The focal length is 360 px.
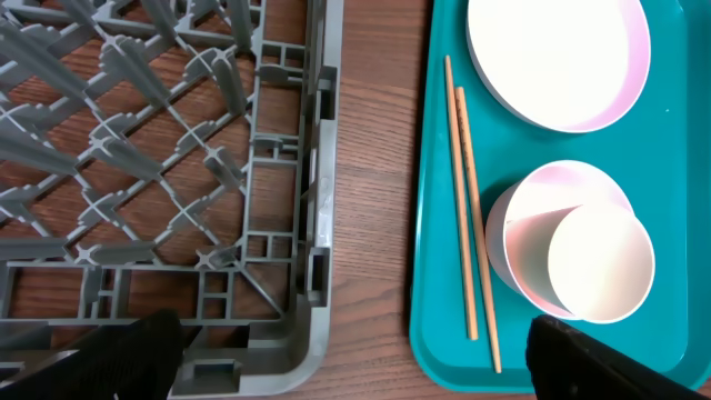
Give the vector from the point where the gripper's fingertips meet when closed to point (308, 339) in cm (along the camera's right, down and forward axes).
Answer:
(-2.3, 3.4, 8.1)

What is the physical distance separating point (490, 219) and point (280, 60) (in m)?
0.203

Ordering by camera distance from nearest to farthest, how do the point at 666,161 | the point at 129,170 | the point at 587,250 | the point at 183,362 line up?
the point at 183,362 → the point at 129,170 → the point at 587,250 → the point at 666,161

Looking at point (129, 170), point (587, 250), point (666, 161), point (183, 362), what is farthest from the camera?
point (666, 161)

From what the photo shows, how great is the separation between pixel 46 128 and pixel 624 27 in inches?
19.47

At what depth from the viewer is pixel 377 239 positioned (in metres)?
0.291

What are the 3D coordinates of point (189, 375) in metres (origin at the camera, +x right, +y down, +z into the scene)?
(-0.083, 0.086, 0.178)

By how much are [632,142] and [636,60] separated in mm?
77

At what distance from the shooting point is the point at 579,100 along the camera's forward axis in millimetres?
333

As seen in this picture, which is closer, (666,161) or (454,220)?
(454,220)

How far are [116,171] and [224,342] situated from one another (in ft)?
0.470

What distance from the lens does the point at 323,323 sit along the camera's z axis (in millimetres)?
176

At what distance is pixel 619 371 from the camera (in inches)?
2.55

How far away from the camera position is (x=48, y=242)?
0.695 ft

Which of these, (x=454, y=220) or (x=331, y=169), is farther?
(x=454, y=220)

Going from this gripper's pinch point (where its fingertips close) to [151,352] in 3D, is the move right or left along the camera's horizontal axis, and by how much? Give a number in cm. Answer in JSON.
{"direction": "left", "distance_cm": 4.6}

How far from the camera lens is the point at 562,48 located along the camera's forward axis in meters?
0.336

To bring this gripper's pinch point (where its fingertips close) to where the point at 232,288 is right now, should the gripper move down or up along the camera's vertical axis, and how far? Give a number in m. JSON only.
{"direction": "down", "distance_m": 0.027}

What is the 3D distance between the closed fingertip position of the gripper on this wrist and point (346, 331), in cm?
19.6

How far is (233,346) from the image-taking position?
0.251 metres

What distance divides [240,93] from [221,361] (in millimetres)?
160

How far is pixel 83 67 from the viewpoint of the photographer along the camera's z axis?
259 millimetres

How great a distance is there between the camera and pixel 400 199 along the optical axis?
0.299 meters

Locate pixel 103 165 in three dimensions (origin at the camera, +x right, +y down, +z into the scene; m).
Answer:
(-0.178, -0.026, 0.252)

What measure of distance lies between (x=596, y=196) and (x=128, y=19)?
0.386 metres

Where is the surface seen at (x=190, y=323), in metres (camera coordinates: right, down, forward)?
(-0.112, 0.082, 0.241)
